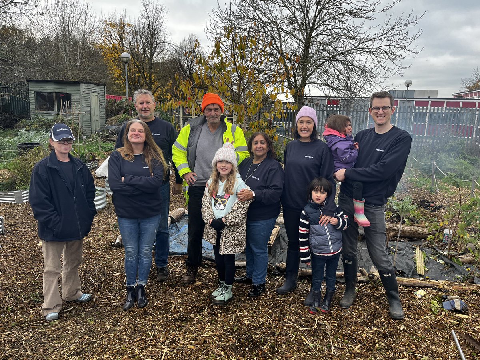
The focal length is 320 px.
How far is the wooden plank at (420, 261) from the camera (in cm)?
419.5
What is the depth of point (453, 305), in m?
3.035
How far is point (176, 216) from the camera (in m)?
5.457
